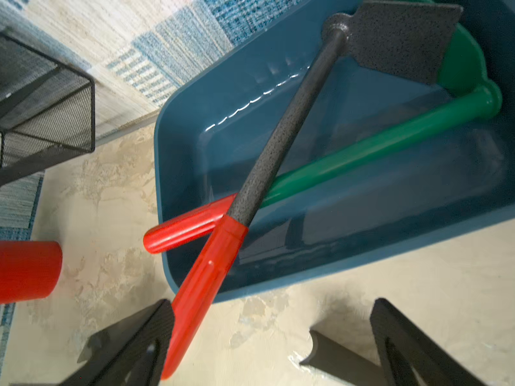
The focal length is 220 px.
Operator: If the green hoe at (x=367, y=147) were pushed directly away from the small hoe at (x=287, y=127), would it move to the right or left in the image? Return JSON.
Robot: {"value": "right"}
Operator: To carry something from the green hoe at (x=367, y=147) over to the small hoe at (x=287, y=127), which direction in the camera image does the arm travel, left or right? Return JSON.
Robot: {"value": "left"}
